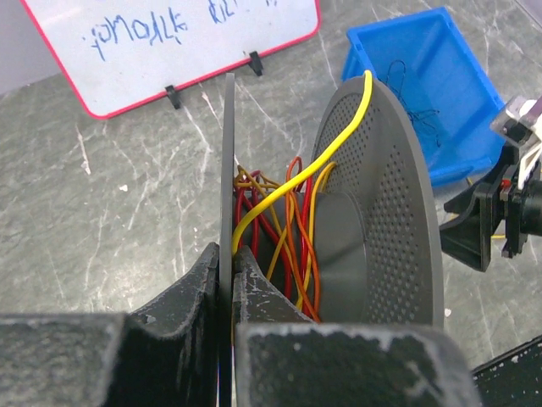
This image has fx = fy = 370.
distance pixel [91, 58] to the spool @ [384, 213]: 53.5cm.
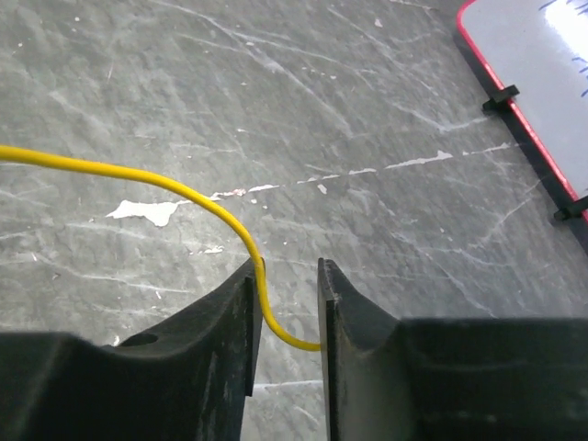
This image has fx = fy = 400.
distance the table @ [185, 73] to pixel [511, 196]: 35.2cm.
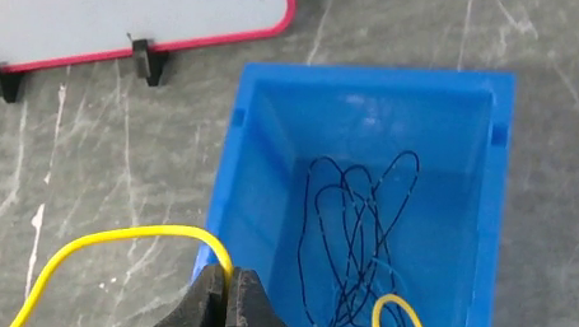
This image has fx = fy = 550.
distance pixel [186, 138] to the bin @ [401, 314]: 22.4cm.
